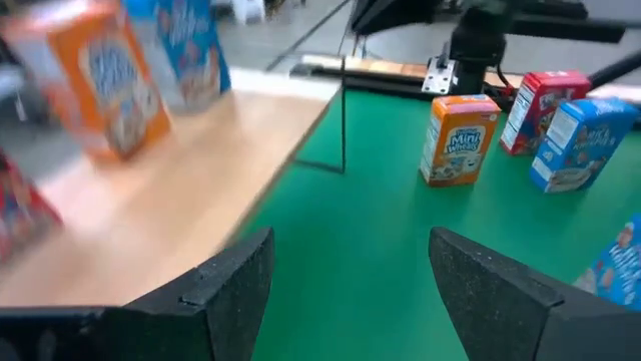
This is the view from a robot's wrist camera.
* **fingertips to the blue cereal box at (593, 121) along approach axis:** 11.2 in.
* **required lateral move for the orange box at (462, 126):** Right.
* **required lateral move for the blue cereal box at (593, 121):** Right.
